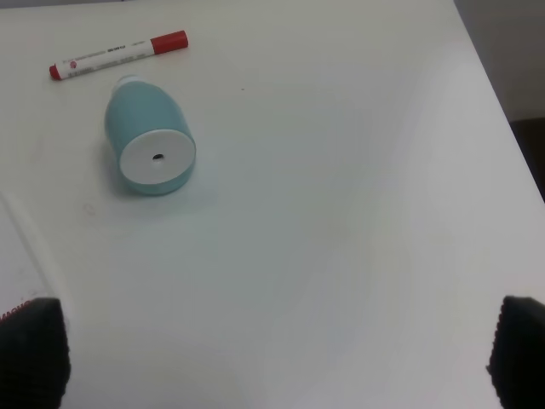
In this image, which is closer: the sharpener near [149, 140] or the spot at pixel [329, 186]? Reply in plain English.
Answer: Between the sharpener near [149, 140] and the spot at pixel [329, 186], the one more in the foreground is the sharpener near [149, 140].
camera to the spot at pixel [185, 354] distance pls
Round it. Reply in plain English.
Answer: The distance from the camera to the spot at pixel [185, 354] is 36 cm.
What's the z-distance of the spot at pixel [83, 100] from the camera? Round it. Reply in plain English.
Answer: The depth of the spot at pixel [83, 100] is 53 cm.
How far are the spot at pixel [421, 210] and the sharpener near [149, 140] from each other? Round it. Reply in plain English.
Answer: distance from the spot at pixel [421, 210] to the sharpener near [149, 140] is roughly 22 cm
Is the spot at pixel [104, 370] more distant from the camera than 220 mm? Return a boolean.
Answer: True
